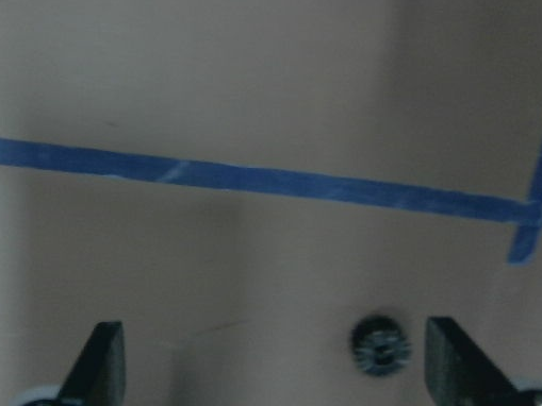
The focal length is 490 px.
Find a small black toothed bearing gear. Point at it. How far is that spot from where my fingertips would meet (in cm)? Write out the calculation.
Where the fingertips would meet: pixel (271, 329), depth ≈ 16.0 cm
Small black toothed bearing gear: pixel (380, 347), depth ≈ 19.9 cm
Ahead = object depth - fingertip depth = 19.9 - 16.0 = 3.9 cm
Right of the fingertips ≈ 4.7 cm
Down from the fingertips ≈ 2.1 cm
Total distance = √(ahead² + right² + down²) = √(3.9² + 4.7² + 2.1²) = 6.5 cm
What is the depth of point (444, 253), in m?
0.194
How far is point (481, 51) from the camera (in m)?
0.177
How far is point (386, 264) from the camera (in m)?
0.194
